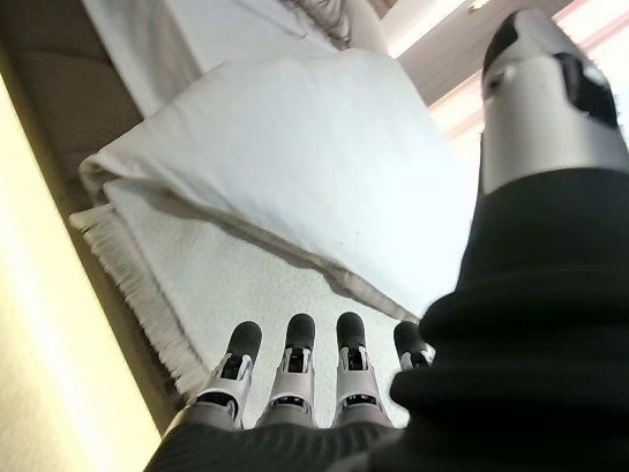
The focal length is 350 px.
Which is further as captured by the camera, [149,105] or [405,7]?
[405,7]

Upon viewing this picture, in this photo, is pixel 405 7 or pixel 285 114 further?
pixel 405 7

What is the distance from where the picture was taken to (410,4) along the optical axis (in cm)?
233.1

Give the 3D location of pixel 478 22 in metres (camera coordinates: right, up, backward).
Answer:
(1.173, 1.528, -2.514)

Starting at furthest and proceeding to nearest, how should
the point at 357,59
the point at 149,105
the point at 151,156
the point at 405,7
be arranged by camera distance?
the point at 405,7
the point at 357,59
the point at 149,105
the point at 151,156

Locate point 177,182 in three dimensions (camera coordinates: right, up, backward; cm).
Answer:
(-18.1, 7.2, -47.3)

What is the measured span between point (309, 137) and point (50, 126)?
1.276 ft

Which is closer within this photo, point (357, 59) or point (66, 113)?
point (66, 113)

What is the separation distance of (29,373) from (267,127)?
491 millimetres

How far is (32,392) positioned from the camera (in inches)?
19.76

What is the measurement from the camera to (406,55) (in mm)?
2850

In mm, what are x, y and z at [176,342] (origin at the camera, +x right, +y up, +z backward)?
(-177, -136, -460)

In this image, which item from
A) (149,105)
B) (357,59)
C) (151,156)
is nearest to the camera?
(151,156)

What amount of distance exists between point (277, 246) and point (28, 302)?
395mm

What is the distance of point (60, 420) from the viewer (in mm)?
512

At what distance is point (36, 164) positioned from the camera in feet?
1.842

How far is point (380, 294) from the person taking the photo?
529 mm

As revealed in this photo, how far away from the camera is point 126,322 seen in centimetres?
50.3

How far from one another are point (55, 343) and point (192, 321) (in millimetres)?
262

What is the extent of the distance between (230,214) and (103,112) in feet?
1.050

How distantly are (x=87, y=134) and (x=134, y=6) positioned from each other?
0.881ft

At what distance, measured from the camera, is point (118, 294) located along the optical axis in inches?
19.73

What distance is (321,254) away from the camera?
1.638ft
